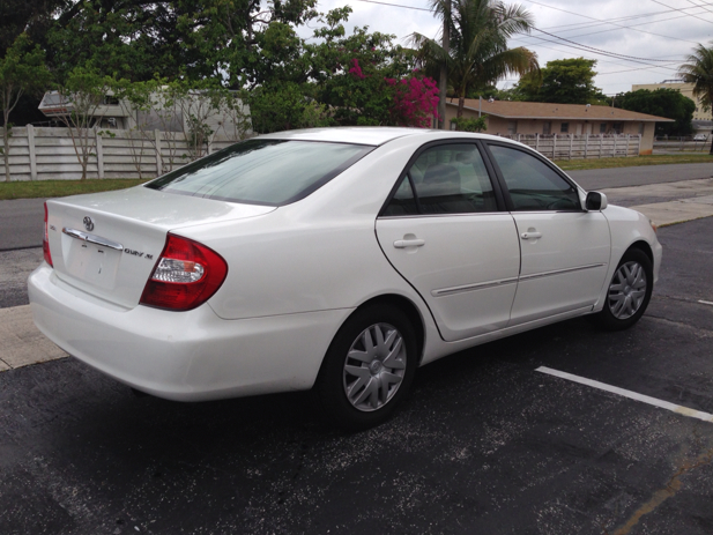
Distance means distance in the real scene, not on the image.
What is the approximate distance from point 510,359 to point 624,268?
1312mm

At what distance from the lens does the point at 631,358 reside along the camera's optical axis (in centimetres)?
485

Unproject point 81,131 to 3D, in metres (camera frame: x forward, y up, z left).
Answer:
(20.26, 4.11, 8.28)

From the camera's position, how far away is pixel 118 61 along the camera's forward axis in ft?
81.8

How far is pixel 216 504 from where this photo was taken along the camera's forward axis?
2.84m

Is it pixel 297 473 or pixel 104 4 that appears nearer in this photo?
pixel 297 473

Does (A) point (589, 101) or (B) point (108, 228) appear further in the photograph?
(A) point (589, 101)

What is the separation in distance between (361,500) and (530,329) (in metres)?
2.53

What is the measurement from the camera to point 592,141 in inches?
1753

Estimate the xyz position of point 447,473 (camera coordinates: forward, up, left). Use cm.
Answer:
(314, -96, -43)

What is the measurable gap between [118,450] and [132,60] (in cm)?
2472

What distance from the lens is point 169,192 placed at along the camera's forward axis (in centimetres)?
383

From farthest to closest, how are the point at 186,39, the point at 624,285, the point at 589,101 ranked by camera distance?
the point at 589,101 > the point at 186,39 > the point at 624,285

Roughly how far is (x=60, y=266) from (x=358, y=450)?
5.97 feet

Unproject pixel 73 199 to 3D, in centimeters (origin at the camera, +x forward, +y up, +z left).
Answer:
(369, 37, 156)

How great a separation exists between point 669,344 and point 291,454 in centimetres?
335

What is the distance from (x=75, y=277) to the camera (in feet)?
11.1

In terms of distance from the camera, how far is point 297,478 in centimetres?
307

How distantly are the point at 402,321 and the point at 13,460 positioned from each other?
200 cm

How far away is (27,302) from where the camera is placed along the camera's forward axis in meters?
5.81

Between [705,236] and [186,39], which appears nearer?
[705,236]

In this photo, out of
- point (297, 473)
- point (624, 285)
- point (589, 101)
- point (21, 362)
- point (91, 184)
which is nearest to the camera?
point (297, 473)

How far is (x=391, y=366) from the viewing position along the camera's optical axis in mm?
3578
